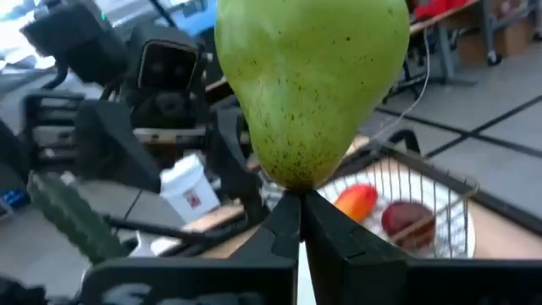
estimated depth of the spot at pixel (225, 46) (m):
0.09
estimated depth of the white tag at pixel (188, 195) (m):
2.37
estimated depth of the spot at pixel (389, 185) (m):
0.60
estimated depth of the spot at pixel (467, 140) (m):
2.00
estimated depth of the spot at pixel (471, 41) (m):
3.05
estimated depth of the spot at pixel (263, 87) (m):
0.09
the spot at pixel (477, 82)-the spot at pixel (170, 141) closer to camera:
spot at pixel (170, 141)
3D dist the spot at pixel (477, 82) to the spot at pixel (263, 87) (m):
3.39
